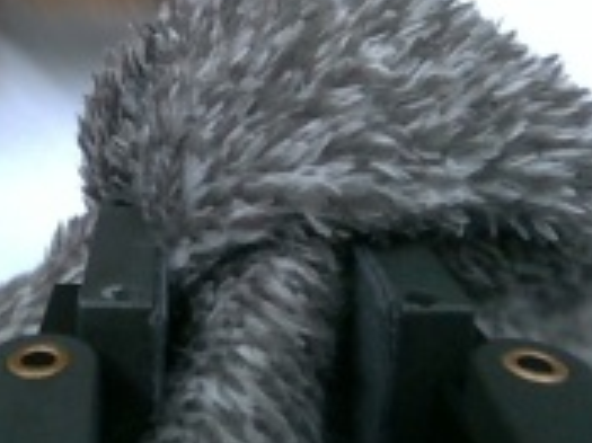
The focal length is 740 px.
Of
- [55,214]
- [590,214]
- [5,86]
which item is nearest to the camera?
[590,214]

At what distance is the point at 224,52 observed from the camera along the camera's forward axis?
0.339ft

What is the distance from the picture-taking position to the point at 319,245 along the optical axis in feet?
0.296

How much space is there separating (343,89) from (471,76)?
1.8 cm

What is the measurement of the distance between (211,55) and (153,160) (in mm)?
19

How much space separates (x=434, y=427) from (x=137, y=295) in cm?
3.3

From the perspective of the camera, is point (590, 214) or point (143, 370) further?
point (590, 214)

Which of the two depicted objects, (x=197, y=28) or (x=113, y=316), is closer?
(x=113, y=316)

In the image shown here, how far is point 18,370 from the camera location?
68 millimetres

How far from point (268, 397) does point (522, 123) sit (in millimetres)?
49

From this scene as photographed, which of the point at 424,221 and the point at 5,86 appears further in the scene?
the point at 5,86

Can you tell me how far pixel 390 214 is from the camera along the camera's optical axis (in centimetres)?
9.1

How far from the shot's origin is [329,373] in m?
0.086

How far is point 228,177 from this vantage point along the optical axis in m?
0.090

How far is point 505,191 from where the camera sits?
0.095 m

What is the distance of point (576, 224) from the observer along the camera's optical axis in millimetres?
98

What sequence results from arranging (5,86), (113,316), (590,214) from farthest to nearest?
(5,86) → (590,214) → (113,316)

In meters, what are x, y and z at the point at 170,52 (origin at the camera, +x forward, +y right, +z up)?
(0.105, -0.018, 0.025)

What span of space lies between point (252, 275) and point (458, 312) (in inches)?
0.90

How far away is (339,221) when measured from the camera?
3.55 inches

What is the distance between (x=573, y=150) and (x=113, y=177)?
0.194 ft

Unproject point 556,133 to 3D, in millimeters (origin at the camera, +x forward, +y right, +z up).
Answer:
(100, 32, 11)

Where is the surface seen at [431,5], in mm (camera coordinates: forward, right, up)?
(116, 20, 33)
